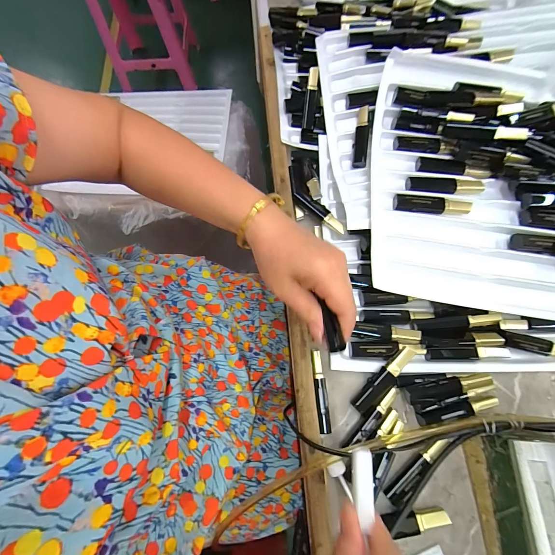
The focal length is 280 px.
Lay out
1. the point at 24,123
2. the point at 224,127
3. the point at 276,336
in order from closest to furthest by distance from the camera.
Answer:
the point at 24,123
the point at 276,336
the point at 224,127

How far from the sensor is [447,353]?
0.32m

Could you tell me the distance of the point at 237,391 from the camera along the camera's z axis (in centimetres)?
35.3

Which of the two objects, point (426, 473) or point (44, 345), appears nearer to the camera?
point (44, 345)

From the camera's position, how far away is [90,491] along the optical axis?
0.17 m

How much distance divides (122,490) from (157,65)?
5.650 ft

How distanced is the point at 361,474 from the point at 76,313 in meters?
0.21

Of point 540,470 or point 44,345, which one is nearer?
point 44,345

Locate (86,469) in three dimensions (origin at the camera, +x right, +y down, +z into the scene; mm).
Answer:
(-121, 122, 178)

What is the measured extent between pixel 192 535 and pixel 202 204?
0.33 m

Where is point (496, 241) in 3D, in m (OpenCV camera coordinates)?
(0.246, -0.040, 0.315)

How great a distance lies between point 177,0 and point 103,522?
1987mm

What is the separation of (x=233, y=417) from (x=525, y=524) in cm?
28.3

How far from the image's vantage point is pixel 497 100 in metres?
0.34

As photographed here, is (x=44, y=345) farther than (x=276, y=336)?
No

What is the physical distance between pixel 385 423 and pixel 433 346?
98 millimetres

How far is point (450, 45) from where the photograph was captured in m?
0.37

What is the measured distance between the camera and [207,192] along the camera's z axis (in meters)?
0.25

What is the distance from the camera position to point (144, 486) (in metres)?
0.22

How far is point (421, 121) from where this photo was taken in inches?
13.79

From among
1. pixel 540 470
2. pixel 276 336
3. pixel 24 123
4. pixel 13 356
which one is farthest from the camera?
pixel 276 336

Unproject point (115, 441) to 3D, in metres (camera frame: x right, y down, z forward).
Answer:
(-0.107, 0.108, 0.184)

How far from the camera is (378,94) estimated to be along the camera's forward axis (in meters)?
0.36
